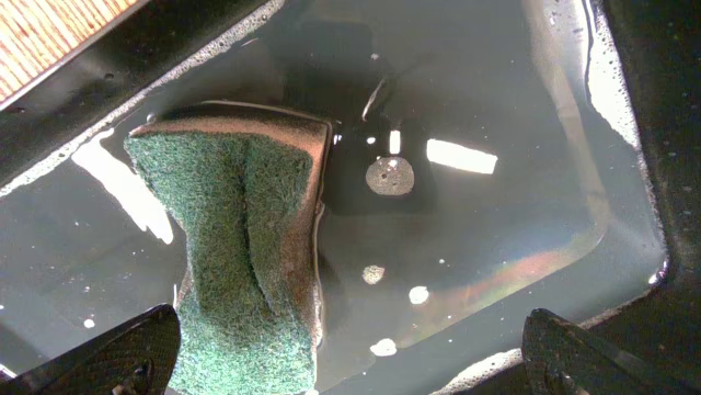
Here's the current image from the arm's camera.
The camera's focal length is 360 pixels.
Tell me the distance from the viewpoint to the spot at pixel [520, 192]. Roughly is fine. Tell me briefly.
Estimated at 130 mm.
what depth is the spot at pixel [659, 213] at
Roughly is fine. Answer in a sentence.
The depth is 134 mm.
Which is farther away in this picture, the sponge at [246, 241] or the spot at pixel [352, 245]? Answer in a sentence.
The spot at pixel [352, 245] is the farther one.
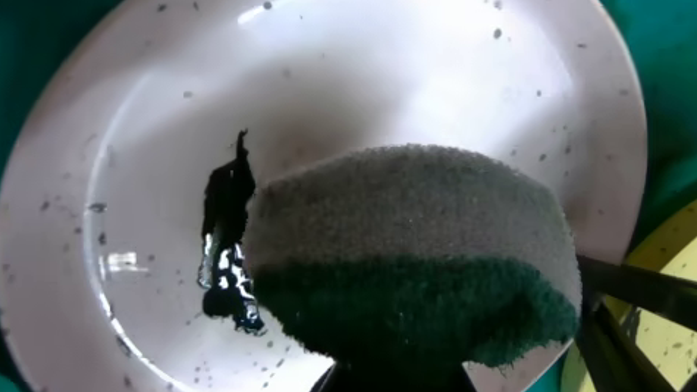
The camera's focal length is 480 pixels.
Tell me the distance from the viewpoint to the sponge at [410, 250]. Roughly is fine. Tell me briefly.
Estimated at 63 mm.
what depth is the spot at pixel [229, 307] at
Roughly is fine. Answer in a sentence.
The depth is 157 mm.
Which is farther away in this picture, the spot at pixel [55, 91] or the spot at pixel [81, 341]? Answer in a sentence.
The spot at pixel [81, 341] is the farther one.
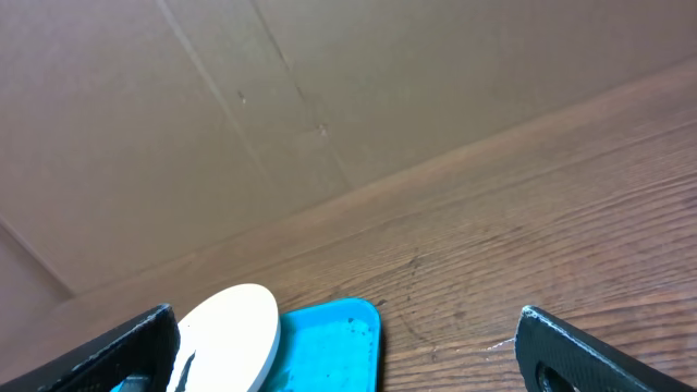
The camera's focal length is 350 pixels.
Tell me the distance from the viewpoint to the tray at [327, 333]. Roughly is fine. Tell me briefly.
Estimated at 365 mm.
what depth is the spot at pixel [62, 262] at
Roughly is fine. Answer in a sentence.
The depth is 875 mm.
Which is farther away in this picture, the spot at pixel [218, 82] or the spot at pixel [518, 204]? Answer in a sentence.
The spot at pixel [218, 82] is the farther one.
